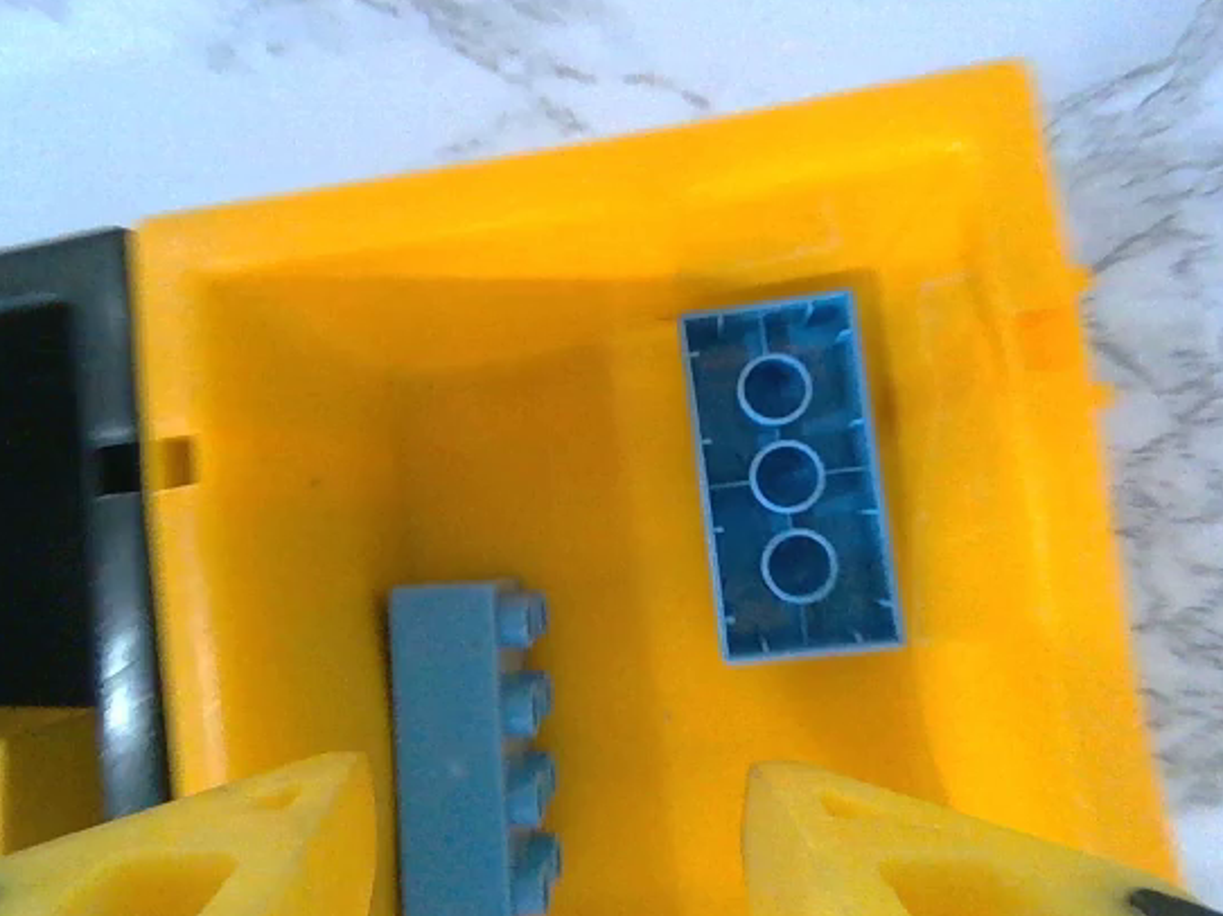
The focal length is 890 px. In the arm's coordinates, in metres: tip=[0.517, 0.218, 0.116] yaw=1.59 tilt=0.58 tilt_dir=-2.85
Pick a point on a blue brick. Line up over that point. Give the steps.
Blue brick: at (804, 571)
Where the gripper would land: (641, 694)
Gap right in the picture ≈ 0.031 m
Gap up in the picture ≈ 0.024 m
Picture right, in the arm's axes = (cos(yaw), sin(yaw)) = (cos(1.59), sin(1.59)) = (-0.019, 1.000)
Picture up, in the arm's axes = (-sin(yaw), cos(yaw)) = (-1.000, -0.019)
Move = gap right · picture right + gap up · picture up = 0.031 · (-0.019, 1.000) + 0.024 · (-1.000, -0.019) = (-0.025, 0.031) m
Goal = tip + move = (0.517, 0.218) + (-0.025, 0.031) = (0.492, 0.249) m
Length of the move = √((-0.025)² + 0.031²) = 0.040 m
Already lined up (within 0.02 m)? 0.040 ≥ 0.02, so no
